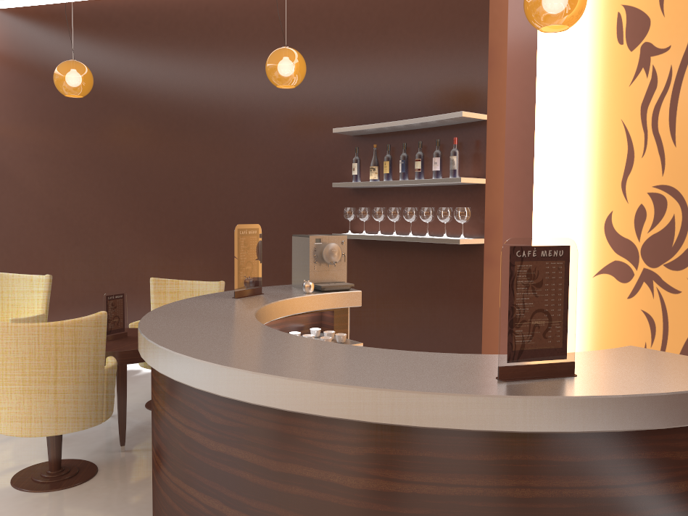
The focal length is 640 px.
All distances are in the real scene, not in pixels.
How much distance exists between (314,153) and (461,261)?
179cm

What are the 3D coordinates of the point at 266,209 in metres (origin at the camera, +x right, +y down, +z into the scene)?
(-0.73, -0.46, 6.07)

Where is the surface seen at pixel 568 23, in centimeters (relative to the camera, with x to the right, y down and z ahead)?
(109, -114, 312)

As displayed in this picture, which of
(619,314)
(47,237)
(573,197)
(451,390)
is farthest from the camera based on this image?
(47,237)

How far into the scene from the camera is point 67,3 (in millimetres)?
6815

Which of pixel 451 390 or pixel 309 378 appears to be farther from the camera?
pixel 309 378

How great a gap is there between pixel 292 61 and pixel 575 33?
6.93 feet

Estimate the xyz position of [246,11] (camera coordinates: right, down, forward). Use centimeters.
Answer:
(-92, -233, 605)

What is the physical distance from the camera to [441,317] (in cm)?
490

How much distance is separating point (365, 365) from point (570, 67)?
12.1ft

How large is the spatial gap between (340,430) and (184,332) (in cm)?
96

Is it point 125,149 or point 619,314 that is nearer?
point 619,314

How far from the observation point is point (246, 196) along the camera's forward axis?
20.3 ft

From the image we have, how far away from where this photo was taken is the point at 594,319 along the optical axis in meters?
4.68

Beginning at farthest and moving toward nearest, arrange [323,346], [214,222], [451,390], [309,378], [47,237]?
[47,237], [214,222], [323,346], [309,378], [451,390]

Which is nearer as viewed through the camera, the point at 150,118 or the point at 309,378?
the point at 309,378

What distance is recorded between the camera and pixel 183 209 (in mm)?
6505

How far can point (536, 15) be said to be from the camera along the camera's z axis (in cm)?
312

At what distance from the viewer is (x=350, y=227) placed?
5.54m

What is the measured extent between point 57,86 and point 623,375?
4.71 m

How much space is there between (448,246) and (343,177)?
4.06ft

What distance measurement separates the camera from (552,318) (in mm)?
1913

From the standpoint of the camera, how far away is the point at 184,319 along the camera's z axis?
287cm
